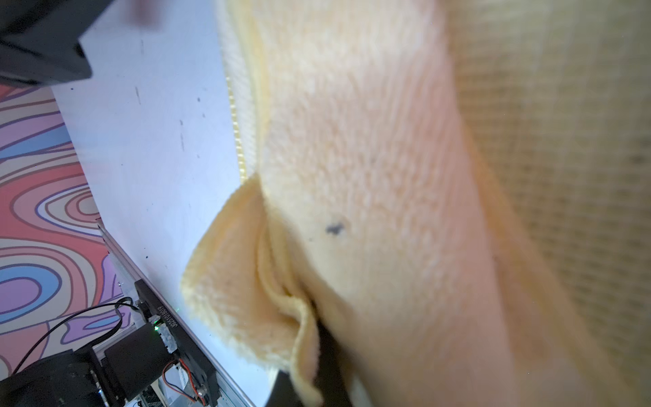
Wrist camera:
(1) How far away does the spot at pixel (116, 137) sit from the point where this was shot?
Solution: 21.3 centimeters.
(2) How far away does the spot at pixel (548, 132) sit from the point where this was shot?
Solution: 4.4 centimeters.
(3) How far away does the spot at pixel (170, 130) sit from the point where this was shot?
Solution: 14.0 centimeters.
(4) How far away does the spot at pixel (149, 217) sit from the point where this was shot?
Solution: 22.6 centimeters.
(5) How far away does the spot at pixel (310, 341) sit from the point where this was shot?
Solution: 7.1 centimeters.
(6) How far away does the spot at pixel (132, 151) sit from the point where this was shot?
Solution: 19.6 centimeters.
